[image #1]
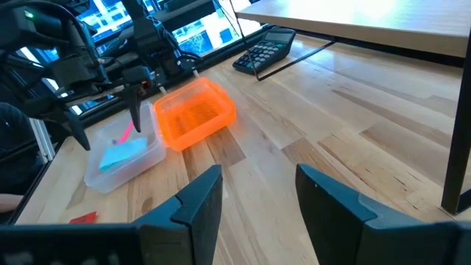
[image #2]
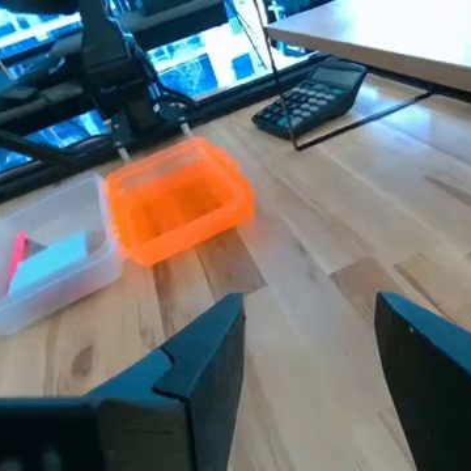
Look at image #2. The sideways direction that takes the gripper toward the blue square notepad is left.
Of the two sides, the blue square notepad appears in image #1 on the left.
